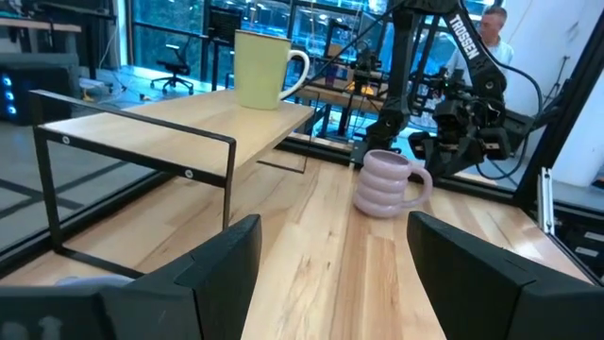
Pixel (x=318, y=226) appears at a camera distance of 0.50 m.
Pixel (x=533, y=24) lies at roughly 3.56 m from the camera.
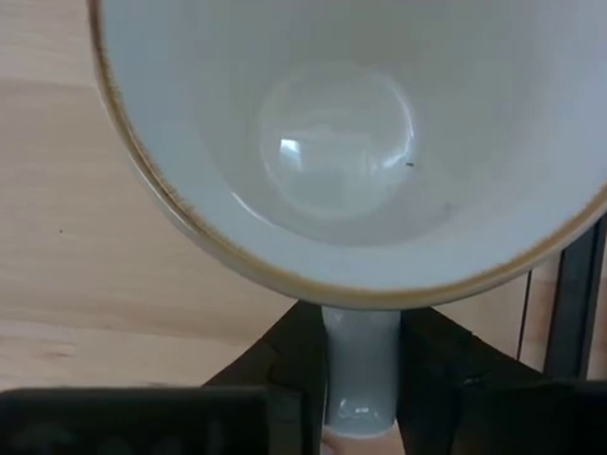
Pixel (x=199, y=281) appears at a camera distance of 0.34 m.
Pixel (x=153, y=91) lies at roughly 0.08 m from the camera.
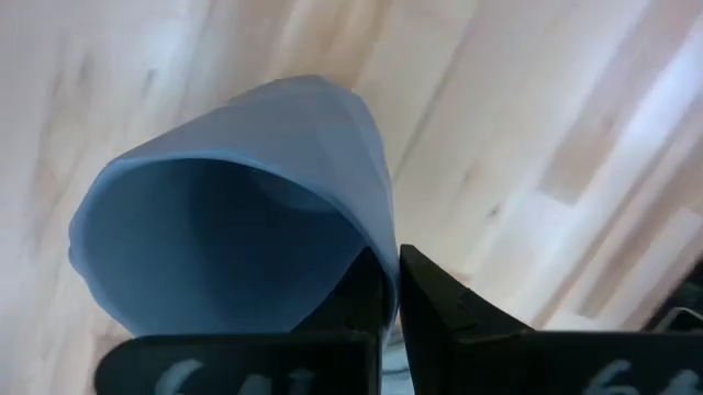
Pixel (x=578, y=49) appears at a camera distance of 0.21 m.
Pixel (x=523, y=229) lies at roughly 0.25 m from the camera.
